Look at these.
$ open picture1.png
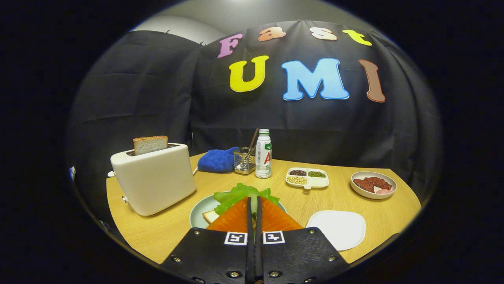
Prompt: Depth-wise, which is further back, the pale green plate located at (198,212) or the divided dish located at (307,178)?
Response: divided dish

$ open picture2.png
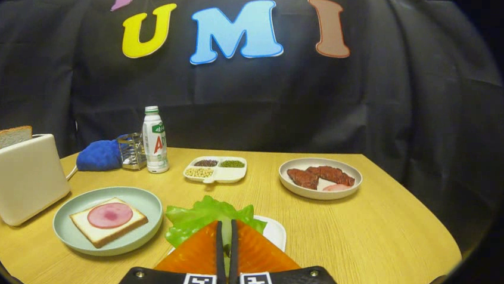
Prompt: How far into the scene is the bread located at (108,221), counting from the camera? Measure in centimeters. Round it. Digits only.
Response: 19

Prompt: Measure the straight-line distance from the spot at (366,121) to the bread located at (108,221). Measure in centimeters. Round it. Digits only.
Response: 83

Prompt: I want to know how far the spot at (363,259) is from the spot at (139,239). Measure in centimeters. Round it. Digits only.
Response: 29

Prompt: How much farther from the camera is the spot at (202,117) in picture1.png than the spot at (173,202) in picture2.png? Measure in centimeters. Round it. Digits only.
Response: 60

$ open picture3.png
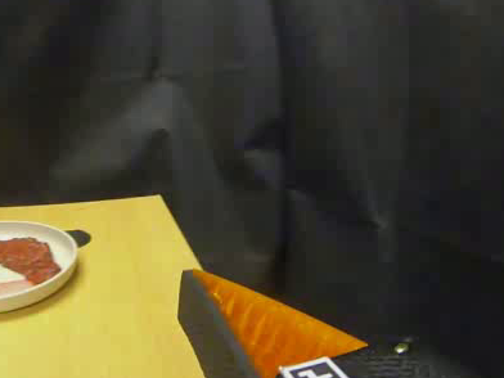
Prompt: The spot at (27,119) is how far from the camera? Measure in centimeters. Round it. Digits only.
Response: 59

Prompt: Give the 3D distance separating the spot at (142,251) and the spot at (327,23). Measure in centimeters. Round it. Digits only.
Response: 47

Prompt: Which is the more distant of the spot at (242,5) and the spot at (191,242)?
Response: spot at (191,242)

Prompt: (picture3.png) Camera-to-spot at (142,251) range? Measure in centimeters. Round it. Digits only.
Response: 48

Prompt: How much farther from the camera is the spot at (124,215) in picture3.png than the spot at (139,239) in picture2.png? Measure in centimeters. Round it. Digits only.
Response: 41

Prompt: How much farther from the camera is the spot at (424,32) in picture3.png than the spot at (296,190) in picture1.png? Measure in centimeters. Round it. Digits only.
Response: 23

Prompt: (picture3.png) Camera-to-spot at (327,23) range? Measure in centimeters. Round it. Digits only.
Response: 61

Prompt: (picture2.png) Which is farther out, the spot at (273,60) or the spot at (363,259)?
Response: spot at (273,60)

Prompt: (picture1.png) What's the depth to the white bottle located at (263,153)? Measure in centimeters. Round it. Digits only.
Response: 46

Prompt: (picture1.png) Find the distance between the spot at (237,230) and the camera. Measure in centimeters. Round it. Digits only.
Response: 7

